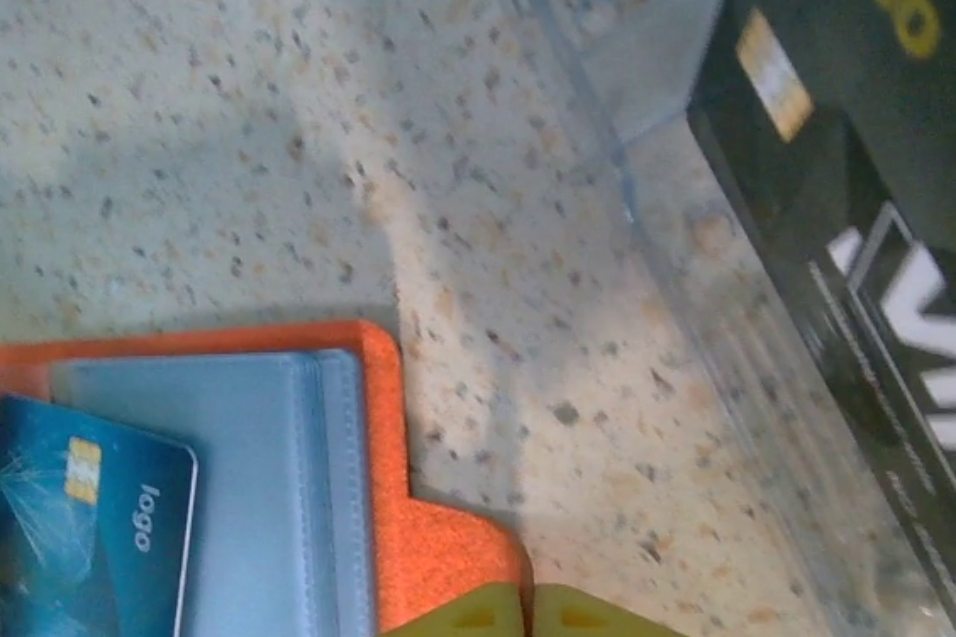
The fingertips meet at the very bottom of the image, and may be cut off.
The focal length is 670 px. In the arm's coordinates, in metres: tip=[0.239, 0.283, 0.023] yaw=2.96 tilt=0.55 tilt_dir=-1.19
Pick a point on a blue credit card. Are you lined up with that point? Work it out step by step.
Blue credit card: at (90, 493)
Spot straight below the gripper: (557, 591)
Gap right in the picture ≈ -0.087 m
Gap up in the picture ≈ 0.013 m
Picture right, in the arm's axes = (cos(yaw), sin(yaw)) = (cos(2.96), sin(2.96)) = (-0.984, 0.181)
Picture up, in the arm's axes = (-sin(yaw), cos(yaw)) = (-0.181, -0.984)
Move = gap right × picture right + gap up × picture up = -0.087 × (-0.984, 0.181) + 0.013 × (-0.181, -0.984) = (0.083, -0.029) m
Target = tip + move = (0.239, 0.283) + (0.083, -0.029) = (0.322, 0.254) m
Length of the move = √(0.083² + (-0.029)²) = 0.088 m
Lined up (within 0.02 m)? 0.088 ≥ 0.02, so no
